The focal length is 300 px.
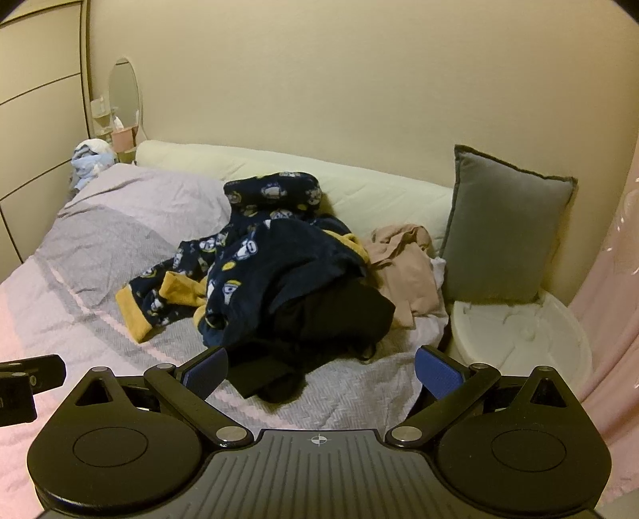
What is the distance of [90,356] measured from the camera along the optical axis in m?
0.547

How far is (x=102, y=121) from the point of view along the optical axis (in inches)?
50.87

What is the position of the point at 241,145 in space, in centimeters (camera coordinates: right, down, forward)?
(-32.4, -52.6, 106.4)

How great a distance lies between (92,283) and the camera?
2.272 feet

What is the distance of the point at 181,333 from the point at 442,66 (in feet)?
3.269

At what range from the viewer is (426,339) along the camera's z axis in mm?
668

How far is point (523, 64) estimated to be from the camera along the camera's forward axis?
51.6cm

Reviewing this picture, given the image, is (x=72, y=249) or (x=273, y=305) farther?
(x=72, y=249)

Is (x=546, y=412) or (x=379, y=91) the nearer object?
(x=546, y=412)

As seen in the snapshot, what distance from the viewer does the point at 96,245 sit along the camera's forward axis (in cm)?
73.6

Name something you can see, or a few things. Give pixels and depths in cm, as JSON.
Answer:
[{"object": "black garment", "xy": [331, 319], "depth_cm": 53.6}, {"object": "navy pyjamas", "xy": [279, 255], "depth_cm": 55.9}]

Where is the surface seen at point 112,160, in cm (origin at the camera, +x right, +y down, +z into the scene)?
(-118.5, -66.0, 125.8)

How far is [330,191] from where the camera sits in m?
0.836

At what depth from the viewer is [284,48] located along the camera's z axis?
778 mm

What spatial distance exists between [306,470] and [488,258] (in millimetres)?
786

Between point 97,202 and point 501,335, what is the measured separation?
4.497 feet

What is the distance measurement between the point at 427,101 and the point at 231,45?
758mm

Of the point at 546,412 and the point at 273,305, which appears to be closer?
the point at 546,412
